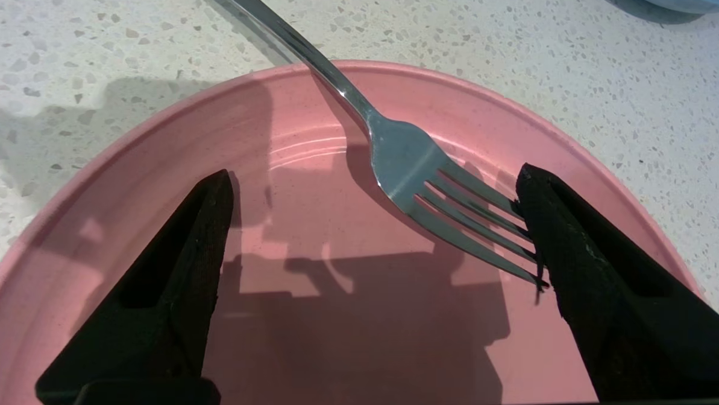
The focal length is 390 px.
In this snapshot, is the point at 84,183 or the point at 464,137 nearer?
the point at 84,183

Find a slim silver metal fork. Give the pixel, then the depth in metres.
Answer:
[397,157], 0.121 metres

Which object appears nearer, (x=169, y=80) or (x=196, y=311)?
(x=196, y=311)

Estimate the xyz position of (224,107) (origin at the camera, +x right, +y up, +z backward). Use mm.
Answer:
(-37, 26, -105)

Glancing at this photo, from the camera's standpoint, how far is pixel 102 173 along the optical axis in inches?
3.52

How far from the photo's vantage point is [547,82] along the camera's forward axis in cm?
18.4

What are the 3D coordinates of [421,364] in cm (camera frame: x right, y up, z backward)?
(2.1, -5.4, -13.1)

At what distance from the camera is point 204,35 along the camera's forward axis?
5.16 inches

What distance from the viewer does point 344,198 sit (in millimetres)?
131

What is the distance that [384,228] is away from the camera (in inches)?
5.29

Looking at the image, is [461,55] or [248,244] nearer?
[248,244]

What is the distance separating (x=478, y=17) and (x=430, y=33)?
0.095 ft

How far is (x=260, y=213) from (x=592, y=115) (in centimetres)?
16.6

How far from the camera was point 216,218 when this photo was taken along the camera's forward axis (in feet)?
0.326

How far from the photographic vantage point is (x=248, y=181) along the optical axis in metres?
0.120

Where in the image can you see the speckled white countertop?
(73, 37)

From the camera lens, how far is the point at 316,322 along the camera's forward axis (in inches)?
4.81

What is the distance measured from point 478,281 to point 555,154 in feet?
0.173

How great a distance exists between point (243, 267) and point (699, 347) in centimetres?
10.4
